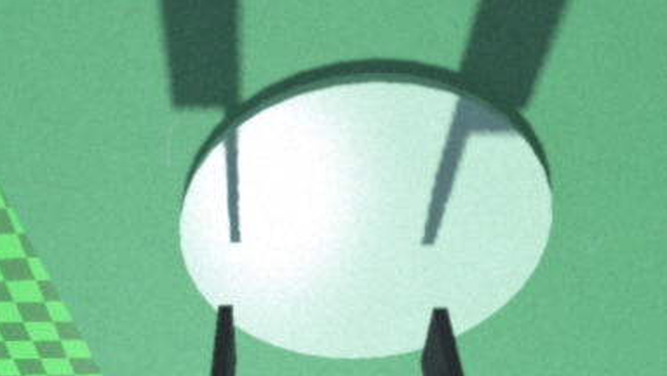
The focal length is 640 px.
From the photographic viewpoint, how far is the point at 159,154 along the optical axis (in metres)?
0.139

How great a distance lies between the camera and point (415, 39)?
0.126 meters

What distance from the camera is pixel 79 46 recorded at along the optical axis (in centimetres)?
12.2

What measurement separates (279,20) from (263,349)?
0.327 feet

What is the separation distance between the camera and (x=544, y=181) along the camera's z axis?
145 millimetres

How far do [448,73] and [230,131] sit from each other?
0.046 meters

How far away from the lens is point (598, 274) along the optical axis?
0.169 metres

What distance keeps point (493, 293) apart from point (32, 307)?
0.125 m

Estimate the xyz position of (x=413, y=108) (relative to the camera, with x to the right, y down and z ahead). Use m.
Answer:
(0.016, -0.016, 0.131)

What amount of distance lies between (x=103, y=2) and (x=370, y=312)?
0.100 m

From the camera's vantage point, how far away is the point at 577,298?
175 millimetres

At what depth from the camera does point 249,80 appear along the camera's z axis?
12.9 cm

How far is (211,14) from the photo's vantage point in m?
0.120

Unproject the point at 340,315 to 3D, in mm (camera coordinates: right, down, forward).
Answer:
(2, 34, 169)

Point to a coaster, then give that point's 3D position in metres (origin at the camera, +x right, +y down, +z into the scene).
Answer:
(364,214), at (0.007, 0.006, 0.148)
